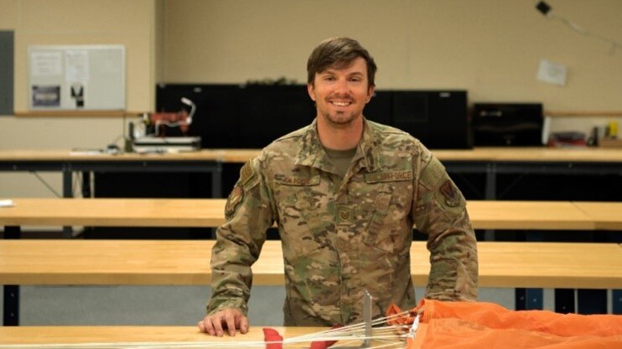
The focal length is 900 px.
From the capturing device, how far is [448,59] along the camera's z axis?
9063 mm

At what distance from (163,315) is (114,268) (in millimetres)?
2511

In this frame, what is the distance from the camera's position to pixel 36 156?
7.48 meters

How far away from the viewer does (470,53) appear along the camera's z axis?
9041 millimetres

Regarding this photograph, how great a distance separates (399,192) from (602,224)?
2.13 metres

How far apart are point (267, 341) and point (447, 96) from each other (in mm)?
6664

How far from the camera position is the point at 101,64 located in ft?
29.2

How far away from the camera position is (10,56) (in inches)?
352

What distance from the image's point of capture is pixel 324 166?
2.35 meters

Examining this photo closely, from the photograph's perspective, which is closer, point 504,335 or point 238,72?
point 504,335

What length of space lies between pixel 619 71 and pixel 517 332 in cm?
778

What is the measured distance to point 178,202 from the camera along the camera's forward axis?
16.6ft

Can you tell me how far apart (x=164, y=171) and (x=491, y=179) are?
9.01 ft

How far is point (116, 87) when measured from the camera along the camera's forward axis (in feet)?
29.2

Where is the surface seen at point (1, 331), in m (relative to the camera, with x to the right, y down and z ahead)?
(-0.72, 0.37, 2.11)

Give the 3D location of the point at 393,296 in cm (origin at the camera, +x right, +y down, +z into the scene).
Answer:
(22, 33, 243)

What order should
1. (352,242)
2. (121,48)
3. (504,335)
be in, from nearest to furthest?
(504,335) < (352,242) < (121,48)

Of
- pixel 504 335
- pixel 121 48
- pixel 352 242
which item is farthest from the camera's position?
pixel 121 48

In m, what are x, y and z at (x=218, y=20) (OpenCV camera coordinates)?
(-0.95, -1.58, 9.16)

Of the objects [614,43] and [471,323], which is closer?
[471,323]

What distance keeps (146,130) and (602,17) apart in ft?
15.3

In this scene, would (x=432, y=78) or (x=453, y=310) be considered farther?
(x=432, y=78)

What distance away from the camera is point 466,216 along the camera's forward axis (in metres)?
2.41
